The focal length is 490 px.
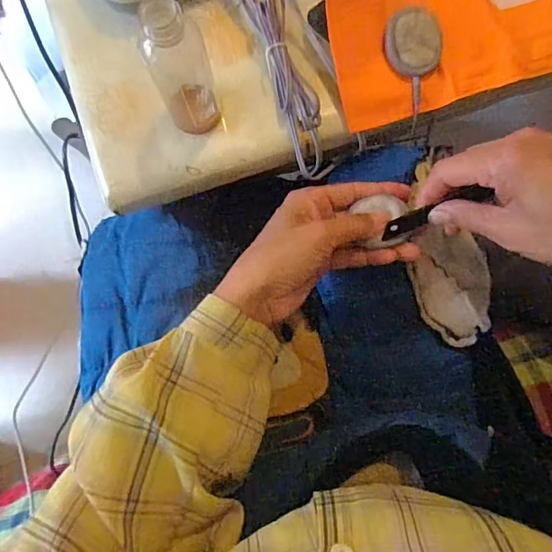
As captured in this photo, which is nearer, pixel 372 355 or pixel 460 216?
pixel 460 216

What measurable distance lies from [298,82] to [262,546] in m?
0.31

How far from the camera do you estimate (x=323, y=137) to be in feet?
1.24

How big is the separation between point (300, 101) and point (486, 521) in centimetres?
29.8

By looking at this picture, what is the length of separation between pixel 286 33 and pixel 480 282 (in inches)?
9.83

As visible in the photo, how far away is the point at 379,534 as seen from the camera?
264mm

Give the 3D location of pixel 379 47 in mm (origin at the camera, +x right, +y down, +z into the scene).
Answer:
(79, -174, 362)

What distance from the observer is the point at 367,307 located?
1.449 ft

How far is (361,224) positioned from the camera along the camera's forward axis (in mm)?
349

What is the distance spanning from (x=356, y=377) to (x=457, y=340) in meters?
0.10

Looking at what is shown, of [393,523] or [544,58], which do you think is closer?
[393,523]

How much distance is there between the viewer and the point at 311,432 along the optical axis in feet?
1.41

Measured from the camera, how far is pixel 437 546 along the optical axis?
25.0 cm

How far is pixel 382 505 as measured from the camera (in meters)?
0.28

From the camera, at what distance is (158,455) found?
0.31m

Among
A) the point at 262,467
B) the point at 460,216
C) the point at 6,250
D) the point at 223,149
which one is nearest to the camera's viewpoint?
the point at 460,216

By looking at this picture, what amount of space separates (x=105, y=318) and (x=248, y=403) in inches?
5.94

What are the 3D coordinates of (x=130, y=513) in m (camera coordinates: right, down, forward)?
(-0.083, 0.136, 0.295)

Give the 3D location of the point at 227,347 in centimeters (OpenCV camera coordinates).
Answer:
(-3.1, 4.6, 32.4)

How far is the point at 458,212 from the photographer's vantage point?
1.066 feet

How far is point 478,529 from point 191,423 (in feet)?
0.56

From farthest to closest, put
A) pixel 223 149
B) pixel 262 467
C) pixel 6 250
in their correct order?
1. pixel 6 250
2. pixel 262 467
3. pixel 223 149
